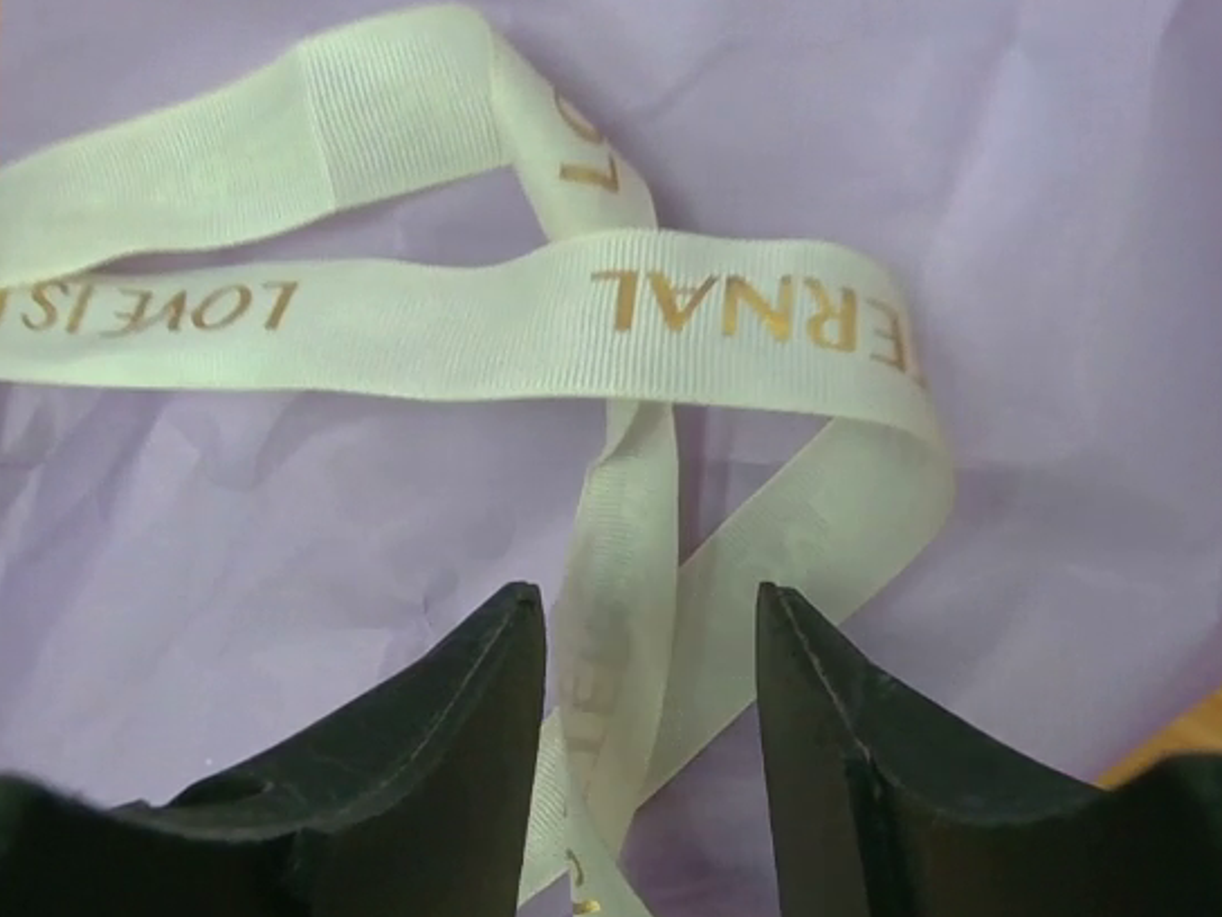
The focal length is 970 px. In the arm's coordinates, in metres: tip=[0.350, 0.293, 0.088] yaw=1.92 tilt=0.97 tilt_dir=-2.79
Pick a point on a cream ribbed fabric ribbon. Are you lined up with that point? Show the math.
Cream ribbed fabric ribbon: at (645, 318)
Spot straight below the gripper: (620, 604)
Gap right in the picture: about 0.005 m
Gap up in the picture: about 0.046 m
Picture right, in the arm's axes = (cos(yaw), sin(yaw)) = (cos(1.92), sin(1.92)) = (-0.342, 0.940)
Picture up, in the arm's axes = (-sin(yaw), cos(yaw)) = (-0.940, -0.342)
Move = gap right * picture right + gap up * picture up = 0.005 * (-0.342, 0.940) + 0.046 * (-0.940, -0.342) = (-0.045, -0.011) m
Goal = tip + move = (0.350, 0.293) + (-0.045, -0.011) = (0.305, 0.282) m
Distance to move = sqrt((-0.045)^2 + (-0.011)^2) = 0.046 m
Lined up (within 0.02 m)? 0.046 >= 0.02, so no
